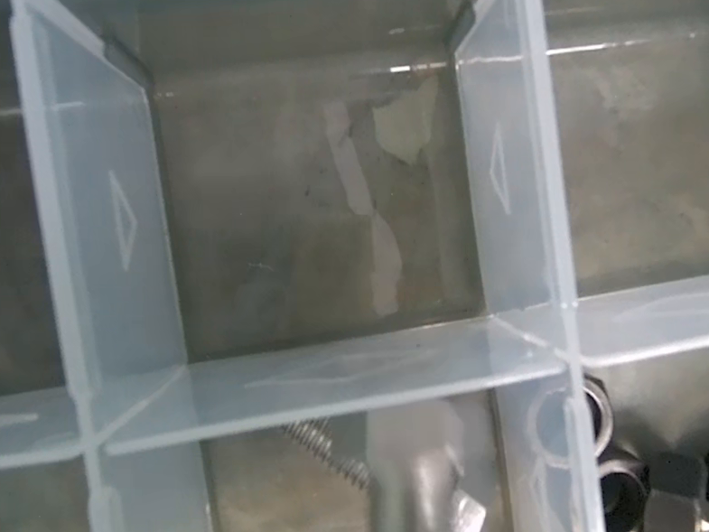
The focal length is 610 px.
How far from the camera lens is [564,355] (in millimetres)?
93

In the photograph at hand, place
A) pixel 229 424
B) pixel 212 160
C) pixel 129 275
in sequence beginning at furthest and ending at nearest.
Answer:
pixel 212 160 → pixel 129 275 → pixel 229 424

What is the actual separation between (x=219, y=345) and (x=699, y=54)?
0.448 ft

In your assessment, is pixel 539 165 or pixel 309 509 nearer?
pixel 539 165

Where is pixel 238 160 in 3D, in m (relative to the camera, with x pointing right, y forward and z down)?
(-0.026, 0.145, -0.023)

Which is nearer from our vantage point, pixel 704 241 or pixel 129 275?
pixel 129 275

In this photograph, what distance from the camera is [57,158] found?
0.091 meters

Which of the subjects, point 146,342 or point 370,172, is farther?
point 370,172

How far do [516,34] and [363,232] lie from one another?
6.2 centimetres

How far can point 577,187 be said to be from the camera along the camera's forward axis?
5.79 inches

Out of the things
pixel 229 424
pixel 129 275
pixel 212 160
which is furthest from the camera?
pixel 212 160

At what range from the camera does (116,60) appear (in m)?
0.122

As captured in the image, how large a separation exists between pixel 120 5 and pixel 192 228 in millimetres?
51

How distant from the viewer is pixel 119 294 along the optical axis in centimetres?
10.8

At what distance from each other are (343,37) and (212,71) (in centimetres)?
3.1

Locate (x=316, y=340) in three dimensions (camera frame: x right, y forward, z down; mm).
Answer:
(-8, 147, 17)

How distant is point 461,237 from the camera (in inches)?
5.78

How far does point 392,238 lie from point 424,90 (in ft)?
0.113

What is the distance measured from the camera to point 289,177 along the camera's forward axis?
146 millimetres

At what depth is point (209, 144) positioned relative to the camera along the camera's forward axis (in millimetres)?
145

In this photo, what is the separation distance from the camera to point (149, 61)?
0.447ft

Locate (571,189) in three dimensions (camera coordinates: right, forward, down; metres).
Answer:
(0.055, 0.147, -0.018)

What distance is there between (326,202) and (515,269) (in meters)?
0.051
